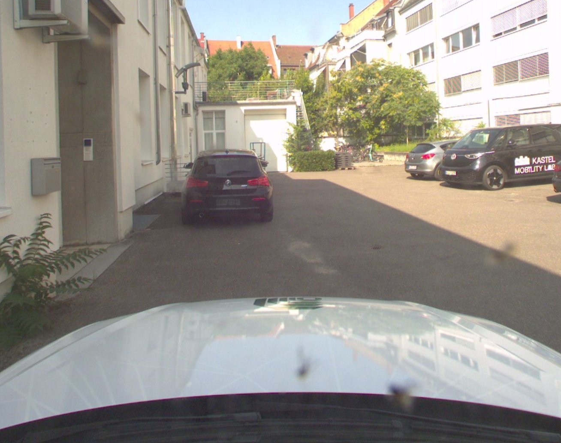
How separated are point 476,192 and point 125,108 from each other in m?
9.77

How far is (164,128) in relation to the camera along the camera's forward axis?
14.3 metres

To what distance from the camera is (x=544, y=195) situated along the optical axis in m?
10.8

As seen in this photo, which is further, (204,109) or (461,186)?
(204,109)

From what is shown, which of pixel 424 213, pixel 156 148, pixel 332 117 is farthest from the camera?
pixel 332 117

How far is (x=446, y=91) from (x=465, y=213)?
24.7 m

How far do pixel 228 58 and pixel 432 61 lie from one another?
29.0 meters

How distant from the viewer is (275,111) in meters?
23.6

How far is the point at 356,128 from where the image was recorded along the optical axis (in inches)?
1225

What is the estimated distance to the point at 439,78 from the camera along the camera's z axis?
2994 cm

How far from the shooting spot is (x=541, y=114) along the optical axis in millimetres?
21786

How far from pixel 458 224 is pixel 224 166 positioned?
14.5 feet

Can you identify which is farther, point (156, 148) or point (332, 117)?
point (332, 117)

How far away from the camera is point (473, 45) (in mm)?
26165

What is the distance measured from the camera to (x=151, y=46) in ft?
37.1

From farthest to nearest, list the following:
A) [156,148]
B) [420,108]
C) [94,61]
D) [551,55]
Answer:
[420,108] → [551,55] → [156,148] → [94,61]

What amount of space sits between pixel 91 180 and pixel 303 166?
16.1 meters

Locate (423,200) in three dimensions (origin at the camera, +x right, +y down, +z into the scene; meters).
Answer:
(3.59, -0.56, 10.59)

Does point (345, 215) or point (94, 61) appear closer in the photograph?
point (94, 61)

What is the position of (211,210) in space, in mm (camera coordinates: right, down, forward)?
(-1247, -224, 7582)

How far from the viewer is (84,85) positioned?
20.2ft

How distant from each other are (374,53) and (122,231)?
35697 mm

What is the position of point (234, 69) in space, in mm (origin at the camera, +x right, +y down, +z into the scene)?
(-5860, -18619, 49533)
